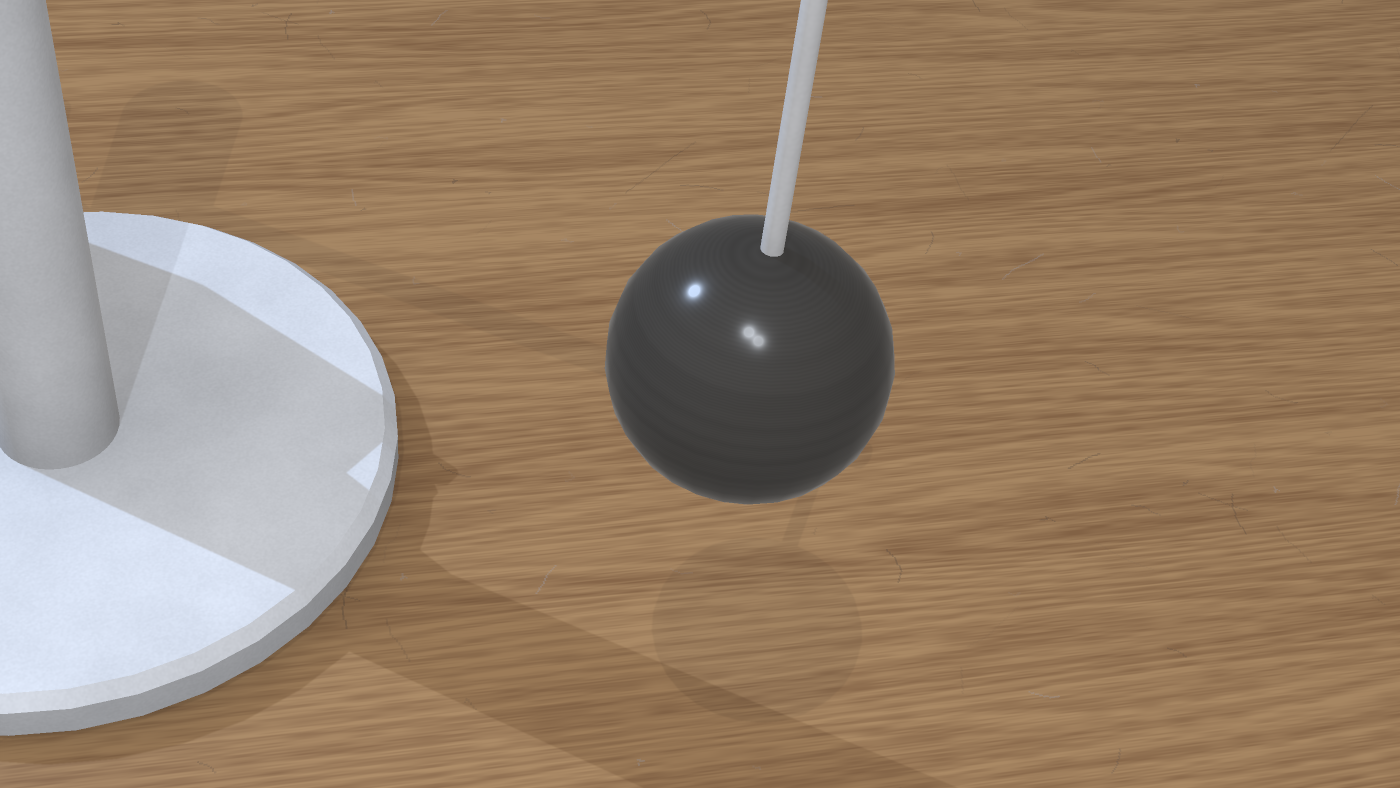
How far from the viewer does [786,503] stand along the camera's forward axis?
0.470 metres

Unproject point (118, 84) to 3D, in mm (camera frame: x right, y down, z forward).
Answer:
(-170, -90, 556)

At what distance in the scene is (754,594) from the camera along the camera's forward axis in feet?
1.474

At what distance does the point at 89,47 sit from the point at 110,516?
19.6 cm

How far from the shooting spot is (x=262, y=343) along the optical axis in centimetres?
47.0

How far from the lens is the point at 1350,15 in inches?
25.43

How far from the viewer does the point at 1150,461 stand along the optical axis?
19.38 inches

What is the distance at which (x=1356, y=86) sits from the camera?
0.617 metres

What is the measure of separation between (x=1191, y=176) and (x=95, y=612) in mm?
344

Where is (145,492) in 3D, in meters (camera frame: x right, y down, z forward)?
(-0.127, 0.022, 0.434)

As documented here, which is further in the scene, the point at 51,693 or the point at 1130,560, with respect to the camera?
the point at 1130,560

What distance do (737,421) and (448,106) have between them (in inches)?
12.77

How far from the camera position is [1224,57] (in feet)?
2.038

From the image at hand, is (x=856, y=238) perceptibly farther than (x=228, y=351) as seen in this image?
Yes

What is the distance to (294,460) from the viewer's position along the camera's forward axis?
0.445 m

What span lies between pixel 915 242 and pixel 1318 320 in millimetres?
115

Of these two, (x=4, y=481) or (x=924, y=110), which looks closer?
(x=4, y=481)
